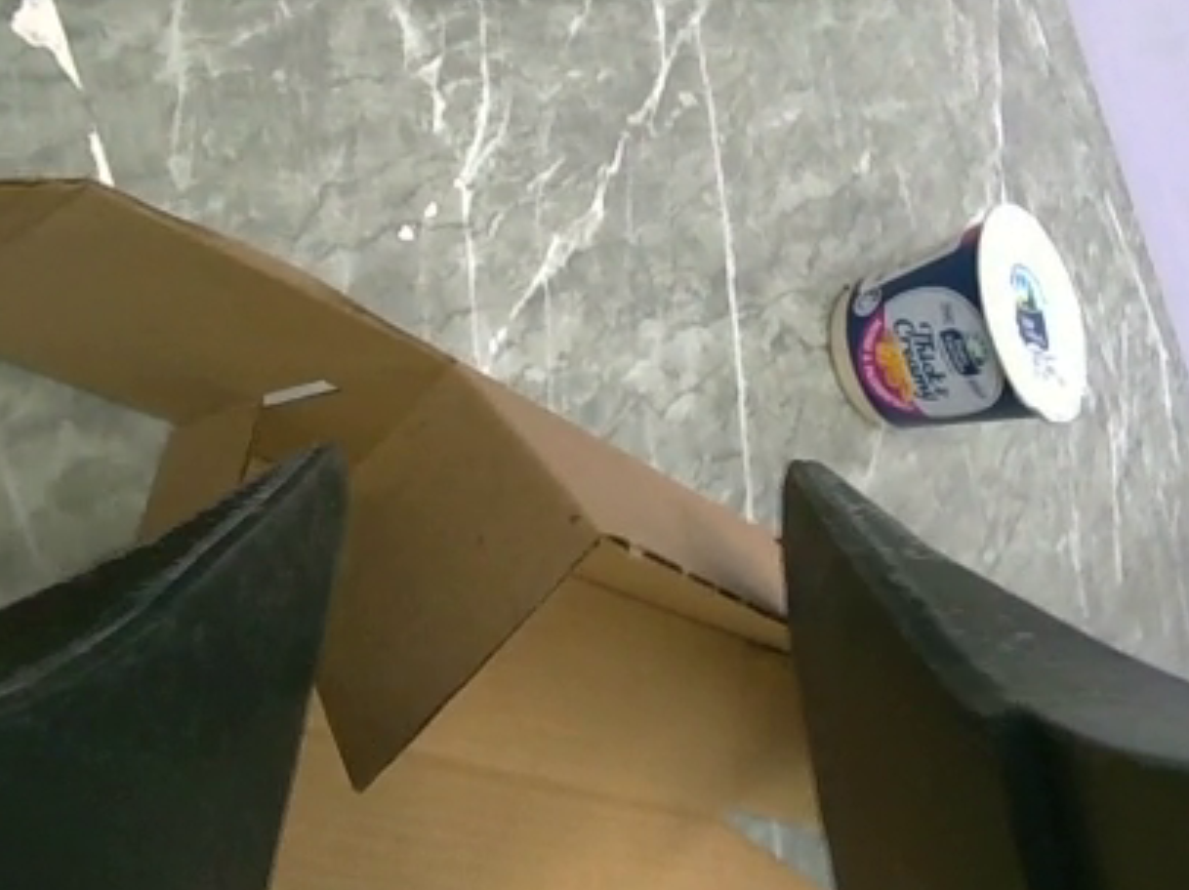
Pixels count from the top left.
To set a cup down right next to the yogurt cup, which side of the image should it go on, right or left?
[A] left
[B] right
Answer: B
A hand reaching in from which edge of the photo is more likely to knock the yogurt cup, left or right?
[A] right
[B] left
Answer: A
